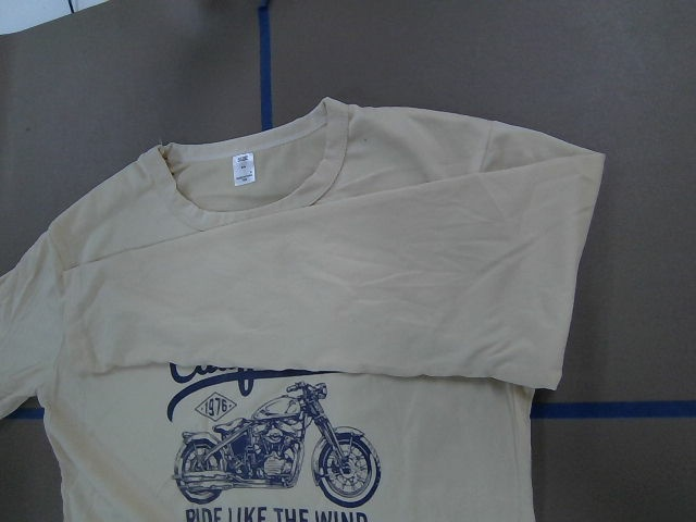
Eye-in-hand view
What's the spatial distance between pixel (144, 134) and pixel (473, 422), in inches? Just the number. 15.0
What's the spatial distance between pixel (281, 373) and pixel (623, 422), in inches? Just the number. 9.4
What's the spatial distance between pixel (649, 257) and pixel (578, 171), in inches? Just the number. 2.8
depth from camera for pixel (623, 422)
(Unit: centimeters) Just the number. 31.3
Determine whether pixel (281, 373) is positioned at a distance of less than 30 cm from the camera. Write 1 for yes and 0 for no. 0
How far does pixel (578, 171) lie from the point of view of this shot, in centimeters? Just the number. 32.9
